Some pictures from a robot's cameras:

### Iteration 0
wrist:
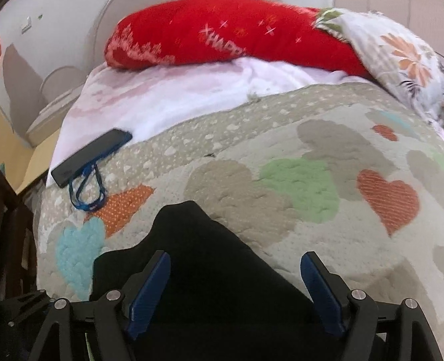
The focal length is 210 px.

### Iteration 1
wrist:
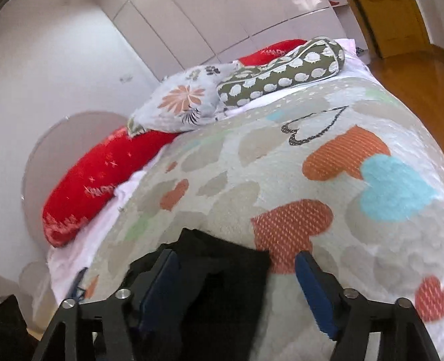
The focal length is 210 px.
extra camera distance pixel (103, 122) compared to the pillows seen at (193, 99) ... 966 millimeters.
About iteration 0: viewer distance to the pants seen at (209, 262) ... 123 millimeters.
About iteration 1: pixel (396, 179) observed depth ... 158 millimeters.
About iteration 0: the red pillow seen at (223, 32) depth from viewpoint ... 475 millimeters.
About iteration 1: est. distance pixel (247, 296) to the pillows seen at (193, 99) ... 715 millimeters.
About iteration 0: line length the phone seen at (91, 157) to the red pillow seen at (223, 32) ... 474 millimeters.
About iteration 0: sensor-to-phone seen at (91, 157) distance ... 287 millimeters.
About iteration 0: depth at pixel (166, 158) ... 267 millimeters.
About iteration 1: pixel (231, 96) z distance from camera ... 615 millimeters.
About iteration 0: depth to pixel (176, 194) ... 221 millimeters.
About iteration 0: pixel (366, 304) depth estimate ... 55 millimeters.
